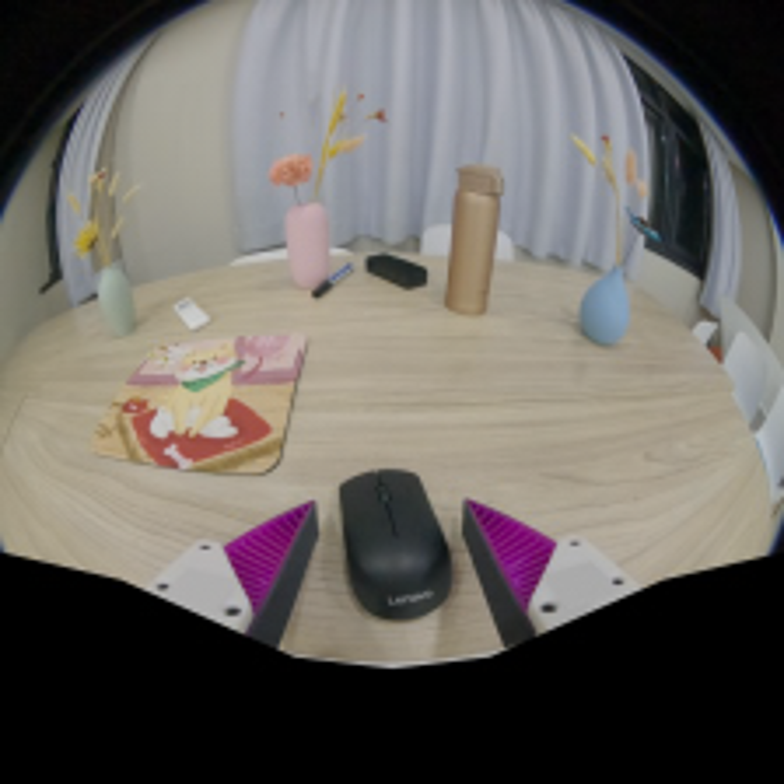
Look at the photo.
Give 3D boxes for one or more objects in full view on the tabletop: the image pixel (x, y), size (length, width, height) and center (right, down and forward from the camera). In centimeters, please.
- black computer mouse: [397, 551]; [10.1, 5.5, 3.6]; [0.0, 8.9, 16.9] cm

